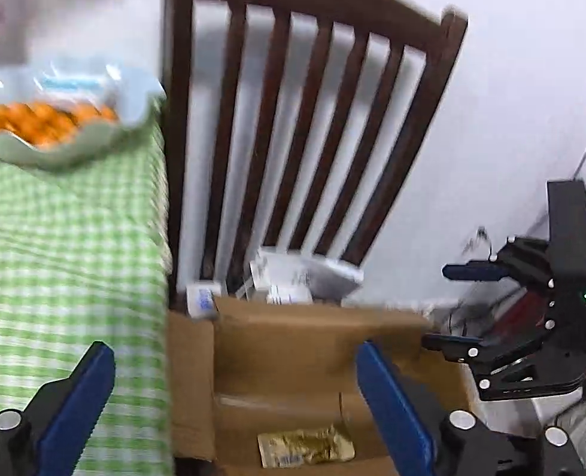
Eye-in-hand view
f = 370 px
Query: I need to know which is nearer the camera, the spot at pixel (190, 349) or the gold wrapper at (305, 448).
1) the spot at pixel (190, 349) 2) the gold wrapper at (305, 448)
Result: 1)
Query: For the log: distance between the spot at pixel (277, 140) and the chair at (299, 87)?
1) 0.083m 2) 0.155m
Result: 1)
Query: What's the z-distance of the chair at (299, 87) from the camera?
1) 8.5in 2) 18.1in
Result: 2)
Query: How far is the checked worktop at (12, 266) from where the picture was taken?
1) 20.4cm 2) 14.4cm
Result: 1)
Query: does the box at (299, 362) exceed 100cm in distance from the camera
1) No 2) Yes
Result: 1)
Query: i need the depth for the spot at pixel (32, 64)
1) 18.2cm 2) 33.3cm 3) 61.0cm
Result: 2)
